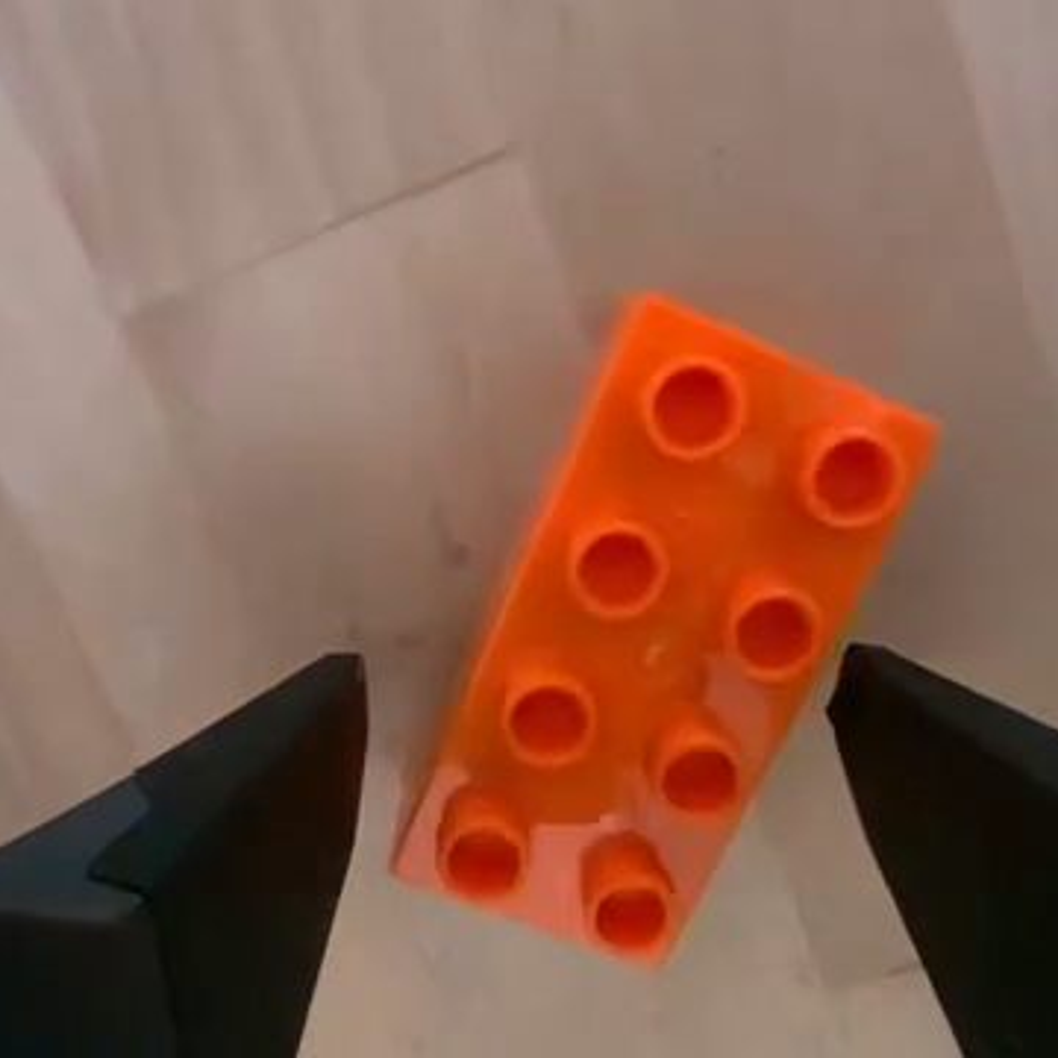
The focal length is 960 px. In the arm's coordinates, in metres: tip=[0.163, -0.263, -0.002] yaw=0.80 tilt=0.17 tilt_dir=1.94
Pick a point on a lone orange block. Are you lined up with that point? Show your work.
Lone orange block: at (665, 633)
Going straight down, the gripper lands at: (601, 704)
Error right in the image ≈ 0.003 m
Error up in the image ≈ 0.013 m
Image right, in the arm's axes = (cos(yaw), sin(yaw)) = (cos(0.80), sin(0.80)) = (0.697, 0.717)
Image up, in the arm's axes = (-sin(yaw), cos(yaw)) = (-0.717, 0.697)
Move = error right · image right + error up · image up = 0.003 · (0.697, 0.717) + 0.013 · (-0.717, 0.697) = (-0.007, 0.011) m
New position = tip + move = (0.163, -0.263) + (-0.007, 0.011) = (0.156, -0.252) m
Distance to move = √((-0.007)² + 0.011²) = 0.013 m
Lined up (within 0.02 m)? 0.013 < 0.02, so yes
